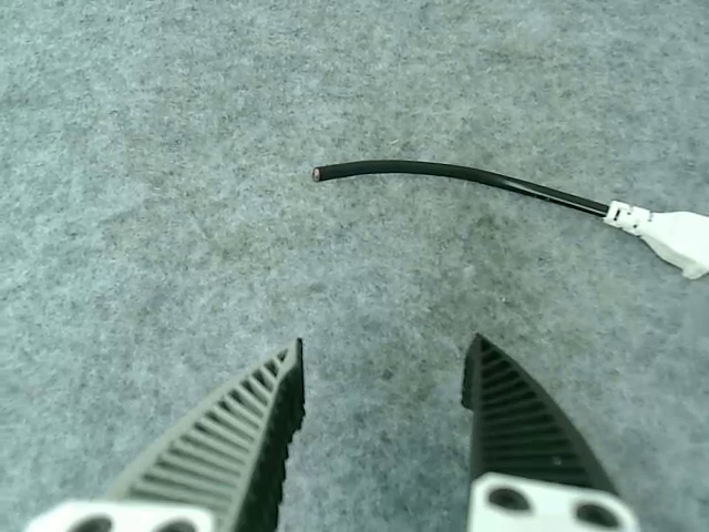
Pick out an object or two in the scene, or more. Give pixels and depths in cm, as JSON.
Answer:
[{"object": "loose plug", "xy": [678, 237], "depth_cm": 18.7}]

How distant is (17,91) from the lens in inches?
9.27

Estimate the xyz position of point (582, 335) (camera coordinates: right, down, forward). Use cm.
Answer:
(8.3, 2.5, 18.1)

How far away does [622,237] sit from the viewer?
197 mm

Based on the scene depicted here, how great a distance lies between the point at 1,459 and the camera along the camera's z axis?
16.7cm

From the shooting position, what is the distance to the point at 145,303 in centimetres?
18.9

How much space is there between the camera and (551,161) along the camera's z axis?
0.212m

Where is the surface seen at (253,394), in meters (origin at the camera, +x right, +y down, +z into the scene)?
(-0.021, 0.027, 0.107)

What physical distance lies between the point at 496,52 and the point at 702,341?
0.152 meters

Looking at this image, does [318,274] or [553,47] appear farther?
[553,47]

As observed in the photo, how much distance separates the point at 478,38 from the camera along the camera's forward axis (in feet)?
0.796

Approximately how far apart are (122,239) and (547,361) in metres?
0.168

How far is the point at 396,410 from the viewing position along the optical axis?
0.171m

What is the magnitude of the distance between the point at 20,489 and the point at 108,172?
12.4cm

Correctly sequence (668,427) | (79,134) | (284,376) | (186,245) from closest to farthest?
1. (284,376)
2. (668,427)
3. (186,245)
4. (79,134)

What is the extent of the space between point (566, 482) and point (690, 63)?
0.235 metres

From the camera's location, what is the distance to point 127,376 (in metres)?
0.178

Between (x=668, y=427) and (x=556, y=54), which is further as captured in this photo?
(x=556, y=54)
